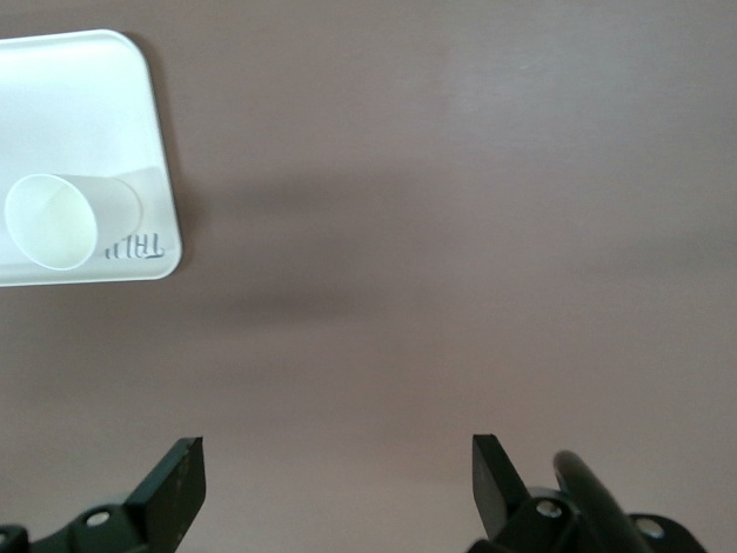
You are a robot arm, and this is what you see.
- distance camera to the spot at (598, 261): 41 cm.
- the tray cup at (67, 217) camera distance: 43 cm.
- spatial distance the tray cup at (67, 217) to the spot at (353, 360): 31 cm.
